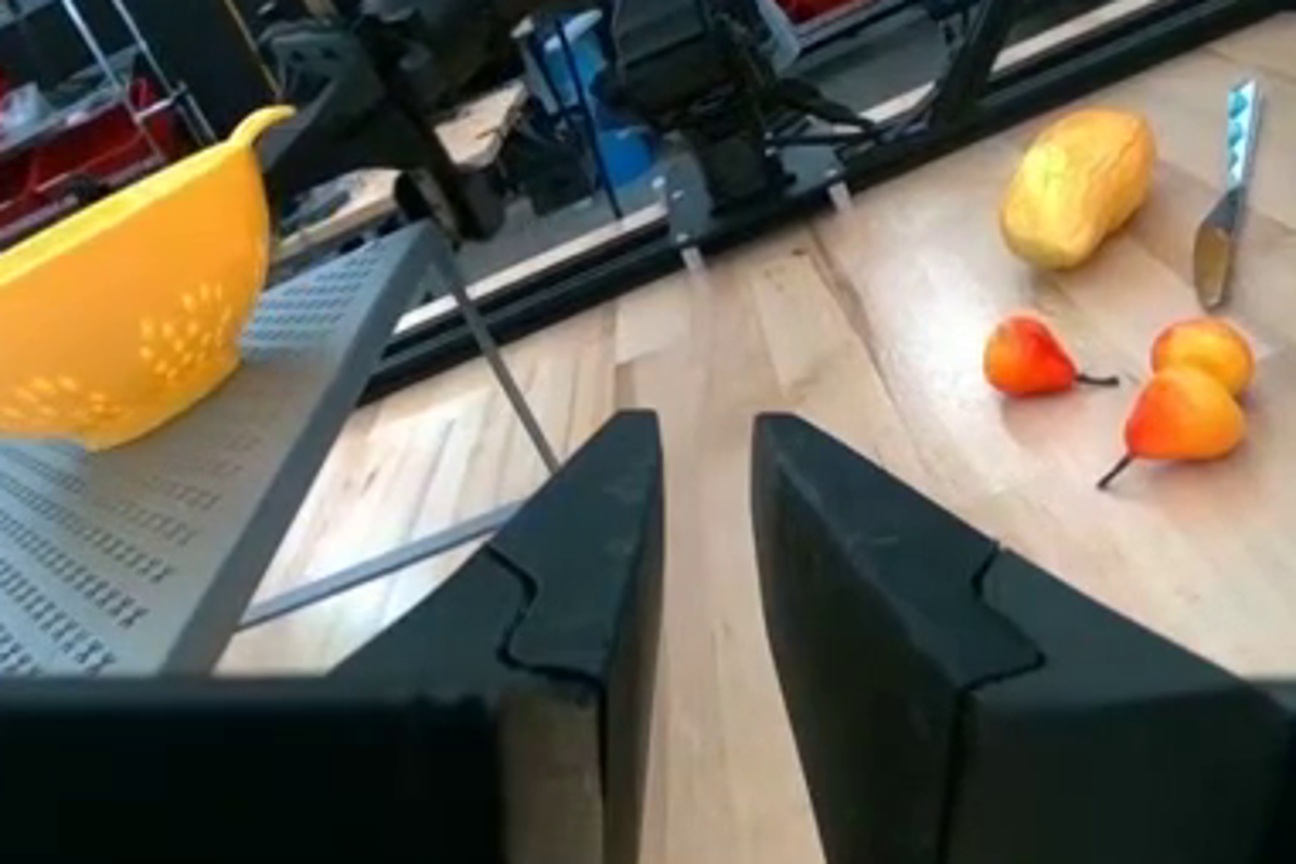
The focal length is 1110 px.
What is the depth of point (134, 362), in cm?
35.8
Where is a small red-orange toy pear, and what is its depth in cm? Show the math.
Pixel: (1188, 420)
Edge pixels: (1153, 380), (1174, 459)
Size in pixels = √((1174 - 1153)² + (459 - 380)²) = 82 px
True size ≈ 2.7 cm
Distance = focal length × true size / size in pixels = 1110 × 2.7 / 82 = 36.5 cm
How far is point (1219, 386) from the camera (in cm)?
36.1
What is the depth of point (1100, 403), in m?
0.42
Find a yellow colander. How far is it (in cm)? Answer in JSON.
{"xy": [76, 341], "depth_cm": 34.1}
